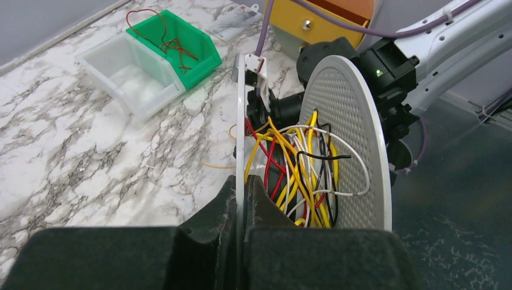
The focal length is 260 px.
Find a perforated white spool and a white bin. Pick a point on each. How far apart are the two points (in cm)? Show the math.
Perforated white spool: at (338, 93), depth ~ 16.5 cm
White bin: at (128, 70), depth ~ 61.1 cm
Difference across the image ~ 38.4 cm
Depth difference = 61.1 - 16.5 = 44.6 cm
Distance = sqrt(difference across the image**2 + depth difference**2) = sqrt(38.4**2 + 44.6**2) = 58.9 cm
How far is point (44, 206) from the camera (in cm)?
44.0
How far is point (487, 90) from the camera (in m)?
0.668
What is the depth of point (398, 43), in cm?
34.6
